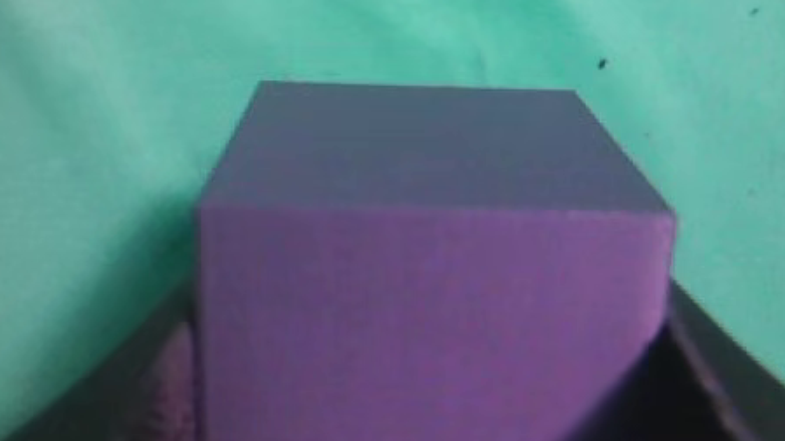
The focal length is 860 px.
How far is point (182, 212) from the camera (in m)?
0.223
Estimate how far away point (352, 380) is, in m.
0.100
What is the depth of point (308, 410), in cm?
10.0
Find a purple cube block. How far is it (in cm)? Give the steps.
Position in the image: (434, 265)
Endpoints: (200, 314), (663, 314)
Span in pixels = 663 − 200 = 463 px
Actual span ≈ 5.4 cm
Distance = focal length × actual span ÷ span in pixels = 860 × 5.4 ÷ 463 = 10.0 cm
